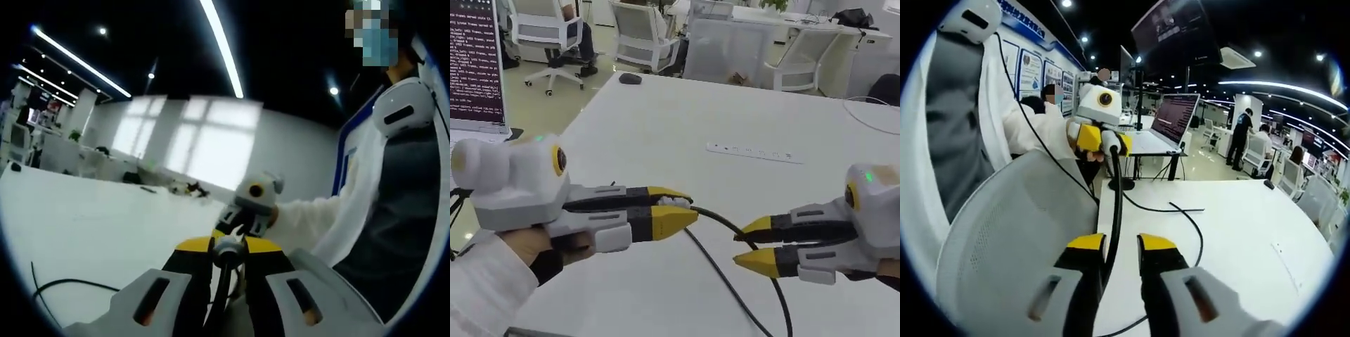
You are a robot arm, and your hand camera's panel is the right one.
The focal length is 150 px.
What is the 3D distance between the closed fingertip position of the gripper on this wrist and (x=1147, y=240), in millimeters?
32

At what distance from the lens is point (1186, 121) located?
1.727 ft

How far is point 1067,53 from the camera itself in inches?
99.83

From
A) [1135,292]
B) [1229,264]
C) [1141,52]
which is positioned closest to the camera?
[1135,292]

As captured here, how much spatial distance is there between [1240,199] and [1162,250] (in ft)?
2.227

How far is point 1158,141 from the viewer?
2.216 feet

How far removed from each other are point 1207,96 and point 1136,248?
5975 mm

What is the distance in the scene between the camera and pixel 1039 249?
0.622ft

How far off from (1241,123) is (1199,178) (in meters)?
1.734

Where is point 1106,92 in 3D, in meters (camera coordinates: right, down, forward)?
(-0.031, -0.129, 0.226)

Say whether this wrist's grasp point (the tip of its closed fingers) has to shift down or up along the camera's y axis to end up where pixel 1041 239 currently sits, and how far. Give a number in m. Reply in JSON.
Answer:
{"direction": "down", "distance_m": 0.057}

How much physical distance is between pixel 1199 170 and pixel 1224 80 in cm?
373.9

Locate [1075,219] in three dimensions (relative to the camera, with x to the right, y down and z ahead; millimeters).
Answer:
(-119, 119, 325)

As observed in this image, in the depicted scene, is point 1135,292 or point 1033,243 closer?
point 1033,243

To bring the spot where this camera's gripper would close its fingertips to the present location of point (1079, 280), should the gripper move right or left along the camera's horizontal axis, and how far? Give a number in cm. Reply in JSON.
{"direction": "left", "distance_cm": 2.5}

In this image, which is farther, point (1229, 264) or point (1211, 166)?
point (1211, 166)

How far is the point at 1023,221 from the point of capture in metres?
0.185

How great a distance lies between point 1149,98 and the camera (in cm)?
447.6

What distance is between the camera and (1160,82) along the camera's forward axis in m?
4.155

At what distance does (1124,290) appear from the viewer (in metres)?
0.221

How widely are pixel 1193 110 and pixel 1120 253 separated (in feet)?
1.774

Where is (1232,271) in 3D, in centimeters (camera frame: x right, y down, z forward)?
(27.3, 25.8, 23.0)

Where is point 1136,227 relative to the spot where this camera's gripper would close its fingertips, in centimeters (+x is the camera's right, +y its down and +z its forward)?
(2.7, 10.0, 26.8)

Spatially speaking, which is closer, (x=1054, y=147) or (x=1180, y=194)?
(x=1054, y=147)

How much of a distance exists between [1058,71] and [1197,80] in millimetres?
4551

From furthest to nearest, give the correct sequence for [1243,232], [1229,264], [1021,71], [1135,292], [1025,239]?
[1021,71]
[1243,232]
[1229,264]
[1135,292]
[1025,239]

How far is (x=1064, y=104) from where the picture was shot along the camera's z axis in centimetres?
322.1
